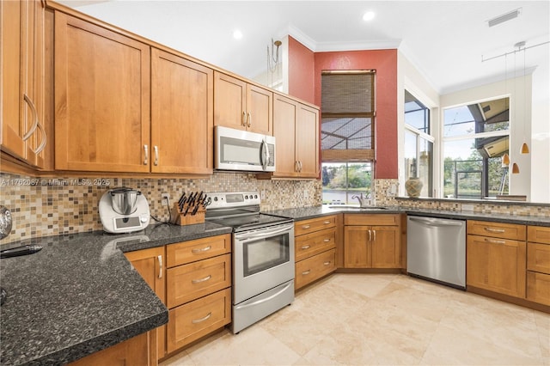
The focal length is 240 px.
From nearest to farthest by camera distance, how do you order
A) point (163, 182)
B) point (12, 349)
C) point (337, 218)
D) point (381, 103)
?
point (12, 349)
point (163, 182)
point (337, 218)
point (381, 103)

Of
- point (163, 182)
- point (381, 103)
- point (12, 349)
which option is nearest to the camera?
point (12, 349)

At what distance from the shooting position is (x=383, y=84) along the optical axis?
3717 mm

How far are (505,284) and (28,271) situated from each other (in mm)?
3755

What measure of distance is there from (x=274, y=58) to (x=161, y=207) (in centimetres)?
290

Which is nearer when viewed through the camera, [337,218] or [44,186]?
[44,186]

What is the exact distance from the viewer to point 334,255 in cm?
314

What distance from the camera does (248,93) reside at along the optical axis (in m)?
2.49

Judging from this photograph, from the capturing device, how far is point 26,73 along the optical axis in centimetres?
93

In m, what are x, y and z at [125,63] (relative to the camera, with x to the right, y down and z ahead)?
(-1.08, -0.86, 1.74)

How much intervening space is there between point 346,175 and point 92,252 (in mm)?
3321

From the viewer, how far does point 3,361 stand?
0.48 metres

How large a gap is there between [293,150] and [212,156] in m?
1.16

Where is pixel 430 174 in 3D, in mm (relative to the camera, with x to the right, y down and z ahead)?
(3714, -195, 5789)

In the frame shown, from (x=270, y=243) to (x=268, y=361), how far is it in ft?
2.90

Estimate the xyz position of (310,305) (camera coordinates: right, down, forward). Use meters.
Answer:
(0.36, 1.24, 2.46)

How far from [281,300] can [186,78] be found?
219cm

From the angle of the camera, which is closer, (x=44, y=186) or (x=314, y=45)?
(x=44, y=186)

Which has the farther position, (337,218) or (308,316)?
(337,218)

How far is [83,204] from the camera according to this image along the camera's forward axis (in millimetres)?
1828

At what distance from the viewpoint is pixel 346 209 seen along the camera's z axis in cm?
330

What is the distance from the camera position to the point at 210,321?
1865 millimetres

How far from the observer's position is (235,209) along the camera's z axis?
8.68ft
